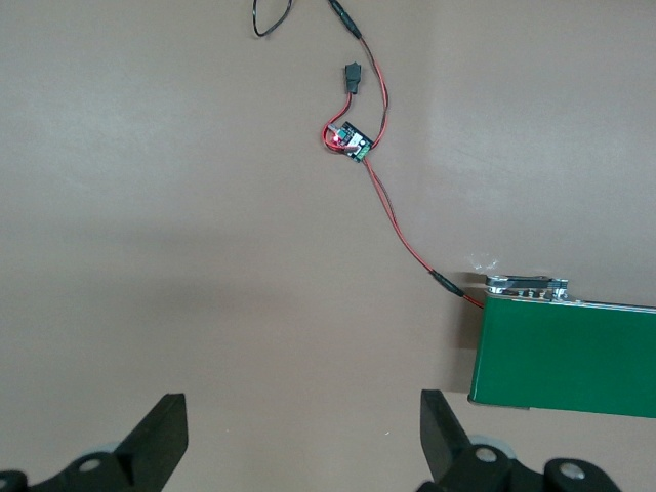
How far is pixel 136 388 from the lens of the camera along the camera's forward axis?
614 millimetres

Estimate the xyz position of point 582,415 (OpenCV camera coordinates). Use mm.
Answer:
(393, 258, 615)

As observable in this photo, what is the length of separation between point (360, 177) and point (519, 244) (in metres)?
0.251

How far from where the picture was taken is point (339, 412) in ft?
2.031

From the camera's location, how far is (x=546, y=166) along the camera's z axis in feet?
1.829

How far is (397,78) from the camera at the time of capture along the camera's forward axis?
21.29 inches

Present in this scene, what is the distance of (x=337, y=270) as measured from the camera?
58.4 centimetres

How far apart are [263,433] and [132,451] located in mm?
564

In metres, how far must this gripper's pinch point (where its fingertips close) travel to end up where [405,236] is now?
0.435

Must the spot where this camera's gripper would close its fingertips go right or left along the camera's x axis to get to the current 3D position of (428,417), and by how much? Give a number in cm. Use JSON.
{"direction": "right", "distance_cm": 4.4}

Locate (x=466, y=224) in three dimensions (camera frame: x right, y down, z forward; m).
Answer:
(0.195, -0.037, 0.572)

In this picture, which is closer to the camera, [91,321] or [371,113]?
[371,113]

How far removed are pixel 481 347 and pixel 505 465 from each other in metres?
0.467

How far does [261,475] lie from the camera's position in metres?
0.636

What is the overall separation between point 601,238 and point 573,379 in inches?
8.15

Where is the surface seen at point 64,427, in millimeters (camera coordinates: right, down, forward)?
(-424, 282, 625)

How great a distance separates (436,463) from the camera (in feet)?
0.413

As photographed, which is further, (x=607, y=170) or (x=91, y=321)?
(x=91, y=321)

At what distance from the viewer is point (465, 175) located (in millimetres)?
561

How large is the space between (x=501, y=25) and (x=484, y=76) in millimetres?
68

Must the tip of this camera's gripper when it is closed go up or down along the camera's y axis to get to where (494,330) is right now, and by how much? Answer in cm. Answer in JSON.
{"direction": "down", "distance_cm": 4.4}

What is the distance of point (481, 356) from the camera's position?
0.534 m

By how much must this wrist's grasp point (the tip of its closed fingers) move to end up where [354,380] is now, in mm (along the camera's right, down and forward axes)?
(45, 138, 446)

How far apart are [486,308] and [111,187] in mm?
550
